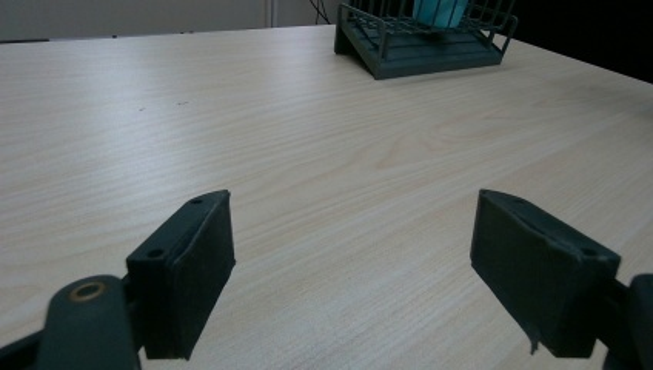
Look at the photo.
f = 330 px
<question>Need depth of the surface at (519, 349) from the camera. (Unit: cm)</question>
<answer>15.2</answer>
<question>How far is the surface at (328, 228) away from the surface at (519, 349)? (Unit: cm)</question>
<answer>11.0</answer>
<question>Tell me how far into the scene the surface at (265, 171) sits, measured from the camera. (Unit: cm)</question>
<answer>23.4</answer>
